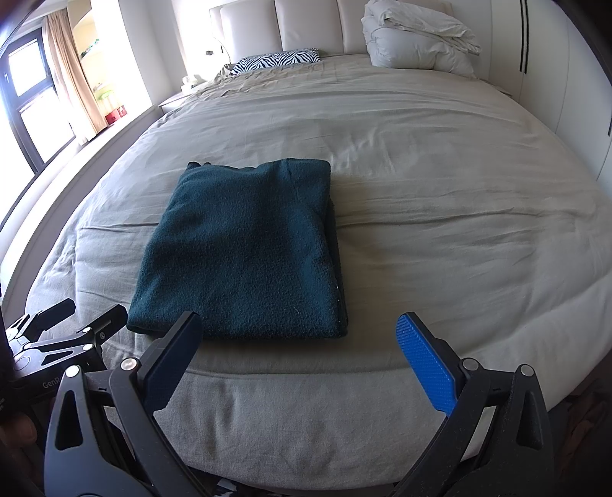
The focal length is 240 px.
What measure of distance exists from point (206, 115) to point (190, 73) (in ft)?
5.821

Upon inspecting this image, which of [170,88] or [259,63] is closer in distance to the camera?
[259,63]

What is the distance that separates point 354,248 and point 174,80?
8.524 feet

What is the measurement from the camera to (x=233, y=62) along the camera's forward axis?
142.7 centimetres

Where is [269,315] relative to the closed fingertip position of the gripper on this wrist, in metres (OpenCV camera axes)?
(-0.027, 0.022, 0.073)

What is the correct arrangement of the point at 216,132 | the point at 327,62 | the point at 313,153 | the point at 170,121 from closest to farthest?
the point at 313,153 < the point at 216,132 < the point at 170,121 < the point at 327,62

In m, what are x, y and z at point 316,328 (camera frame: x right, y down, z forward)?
(0.014, 0.066, 0.191)

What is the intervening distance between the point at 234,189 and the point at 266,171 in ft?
0.186

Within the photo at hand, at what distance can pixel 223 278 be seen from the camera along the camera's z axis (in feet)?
0.763

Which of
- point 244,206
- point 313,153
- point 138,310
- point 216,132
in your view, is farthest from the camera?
point 216,132

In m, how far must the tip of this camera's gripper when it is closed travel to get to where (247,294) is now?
0.103

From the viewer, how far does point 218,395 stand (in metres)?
0.191

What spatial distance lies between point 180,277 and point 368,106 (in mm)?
593

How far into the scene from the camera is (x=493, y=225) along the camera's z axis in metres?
0.255

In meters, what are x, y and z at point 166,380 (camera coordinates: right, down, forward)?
(-0.051, 0.050, 0.071)

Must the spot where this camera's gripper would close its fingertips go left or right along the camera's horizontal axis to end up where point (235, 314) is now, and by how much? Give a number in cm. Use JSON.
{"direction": "left", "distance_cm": 6.0}

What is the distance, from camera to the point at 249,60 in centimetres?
120.4

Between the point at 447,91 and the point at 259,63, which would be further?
the point at 259,63

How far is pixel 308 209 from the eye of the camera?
0.898 feet

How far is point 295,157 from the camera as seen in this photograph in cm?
40.9

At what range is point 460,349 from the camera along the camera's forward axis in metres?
0.184

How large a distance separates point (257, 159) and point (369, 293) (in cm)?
31.9

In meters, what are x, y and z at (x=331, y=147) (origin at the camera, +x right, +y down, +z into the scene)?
(0.060, -0.189, 0.415)

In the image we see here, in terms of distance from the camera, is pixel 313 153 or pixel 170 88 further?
pixel 170 88

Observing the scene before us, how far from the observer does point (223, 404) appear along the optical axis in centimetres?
18.6

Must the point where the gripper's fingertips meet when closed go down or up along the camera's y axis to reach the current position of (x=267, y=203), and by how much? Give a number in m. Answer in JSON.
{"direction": "up", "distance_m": 0.092}

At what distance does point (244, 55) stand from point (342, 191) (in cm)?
186.4
